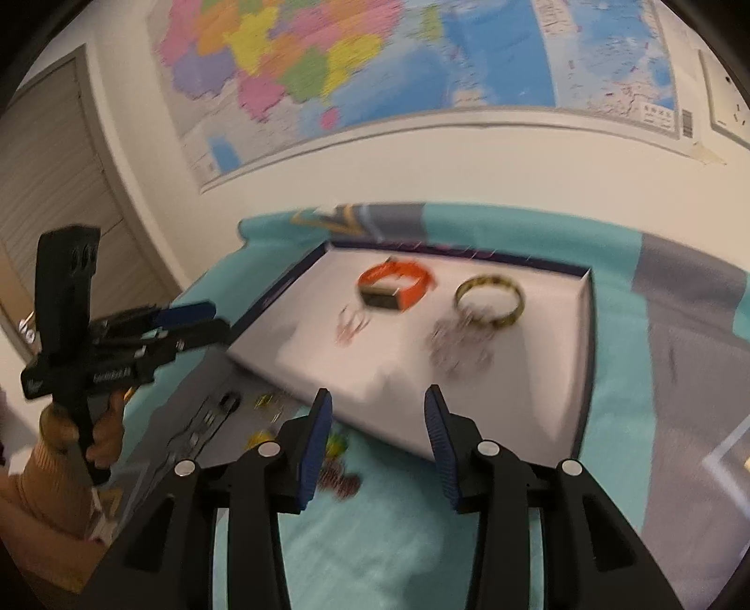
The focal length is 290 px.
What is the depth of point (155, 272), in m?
1.09
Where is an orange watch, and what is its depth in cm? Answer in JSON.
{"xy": [378, 297], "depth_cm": 25.3}
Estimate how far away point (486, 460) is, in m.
0.07
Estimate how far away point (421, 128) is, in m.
0.26
